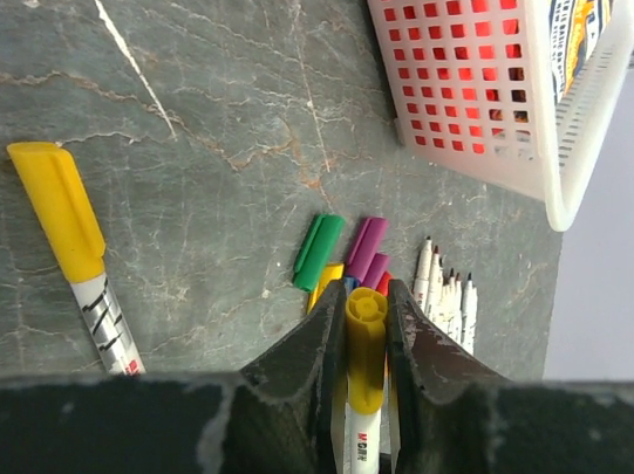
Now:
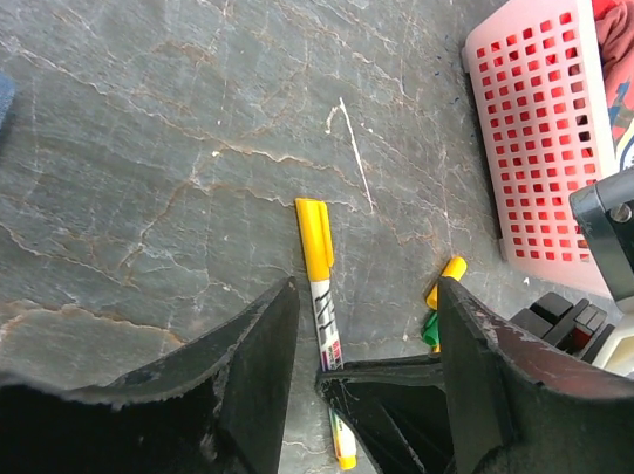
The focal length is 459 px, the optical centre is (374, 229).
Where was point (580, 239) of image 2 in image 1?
[495, 127]
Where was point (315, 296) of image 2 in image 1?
[82, 305]
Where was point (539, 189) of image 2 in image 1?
[441, 54]
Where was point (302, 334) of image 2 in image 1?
[78, 359]
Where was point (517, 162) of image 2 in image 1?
[409, 13]
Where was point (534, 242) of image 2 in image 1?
[438, 128]
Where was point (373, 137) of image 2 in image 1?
out of view
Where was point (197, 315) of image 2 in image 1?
out of view
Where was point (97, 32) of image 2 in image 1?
out of view
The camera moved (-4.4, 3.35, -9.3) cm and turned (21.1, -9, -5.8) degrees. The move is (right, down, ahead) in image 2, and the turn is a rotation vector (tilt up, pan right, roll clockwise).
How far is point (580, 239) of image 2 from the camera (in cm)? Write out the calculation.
Match in image 1: (495, 127)
Lens distortion: small
With the camera's turn undone = (495, 127) rotated by (-21.1, 9, 5.8) degrees = (577, 315)
Shift in y = 315 − 239 = 76 px
Pixels from centre = 315 − 229 = 86 px
Depth = (focal length × move down − pixels from centre × move ahead) / shift = (459 × 3.35 − 86 × (-9.3)) / 76 = (1537.65 − (-799.8)) / 76 = 2337.45 / 76 = 30.8 cm
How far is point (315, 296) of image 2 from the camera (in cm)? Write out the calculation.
Match in image 1: (82, 305)
Lens distortion: small
With the camera's turn undone = (82, 305) rotated by (-21.1, 9, 5.8) degrees = (132, 453)
Shift in x = 132 − 315 = -183 px
Pixels from centre = 132 − 374 = -242 px
Depth = (focal length × move right − pixels from centre × move ahead) / shift = (459 × (-4.4) − (-242) × (-9.3)) / (-183) = (-2019.6 − 2250.6) / (-183) = -4270.2 / (-183) = 23.3 cm
